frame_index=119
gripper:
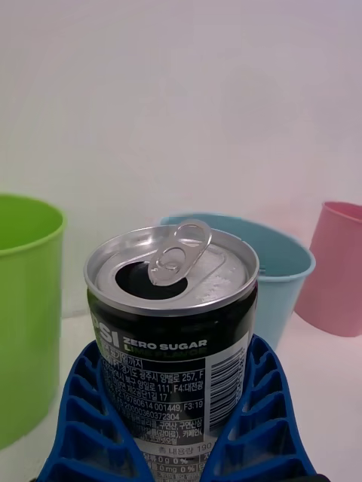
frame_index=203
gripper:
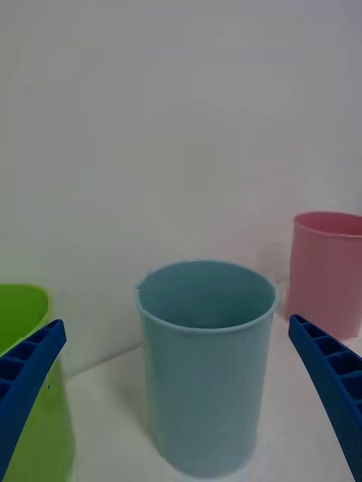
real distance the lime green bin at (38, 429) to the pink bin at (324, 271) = 0.495 metres.
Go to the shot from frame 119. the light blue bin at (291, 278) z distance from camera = 0.257 metres.
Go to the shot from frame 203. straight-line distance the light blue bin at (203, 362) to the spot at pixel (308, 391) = 0.289 metres.
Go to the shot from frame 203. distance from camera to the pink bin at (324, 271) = 0.539 metres.
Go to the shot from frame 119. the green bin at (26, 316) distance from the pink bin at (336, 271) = 0.493 metres.
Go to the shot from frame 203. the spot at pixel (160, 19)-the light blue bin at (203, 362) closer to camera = The light blue bin at (203, 362).
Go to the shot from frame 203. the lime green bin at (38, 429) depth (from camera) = 0.311 metres.
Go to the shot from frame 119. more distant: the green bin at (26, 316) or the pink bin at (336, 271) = The pink bin.
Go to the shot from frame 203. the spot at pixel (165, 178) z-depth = 0.514 metres.
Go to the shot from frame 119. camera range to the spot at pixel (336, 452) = 0.349 metres.
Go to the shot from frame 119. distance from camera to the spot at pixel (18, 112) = 0.348 metres.
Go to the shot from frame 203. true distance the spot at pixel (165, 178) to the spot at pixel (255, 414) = 0.375 metres.
